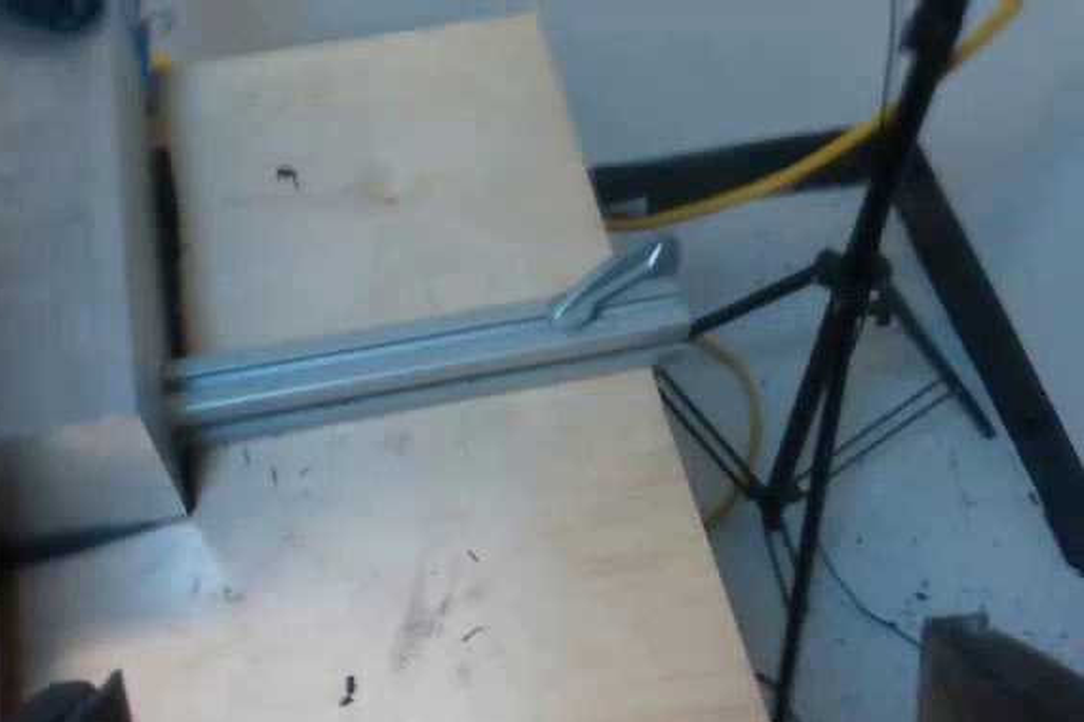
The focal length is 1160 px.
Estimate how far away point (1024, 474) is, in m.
1.437
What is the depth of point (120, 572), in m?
0.500
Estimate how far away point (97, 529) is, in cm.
50.4
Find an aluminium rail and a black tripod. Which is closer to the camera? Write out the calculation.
Aluminium rail: at (417, 361), depth ≈ 52.8 cm
Black tripod: at (837, 361), depth ≈ 103.4 cm
Comparison: 52.8 < 103.4
Closer to the camera: aluminium rail
